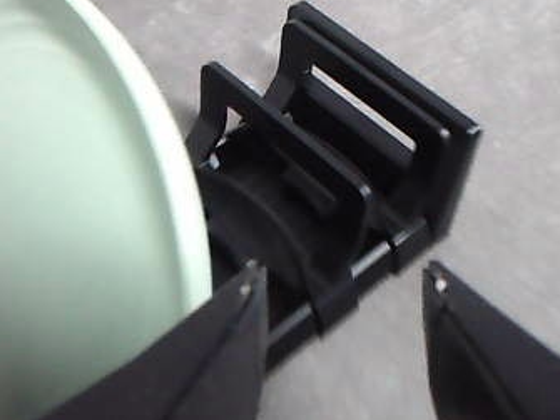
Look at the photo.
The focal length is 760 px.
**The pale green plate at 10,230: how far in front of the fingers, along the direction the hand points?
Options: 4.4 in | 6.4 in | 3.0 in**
4.4 in

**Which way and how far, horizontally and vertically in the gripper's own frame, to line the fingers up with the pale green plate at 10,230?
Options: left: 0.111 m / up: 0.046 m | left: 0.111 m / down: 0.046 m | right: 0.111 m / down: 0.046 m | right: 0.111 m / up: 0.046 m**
left: 0.111 m / down: 0.046 m

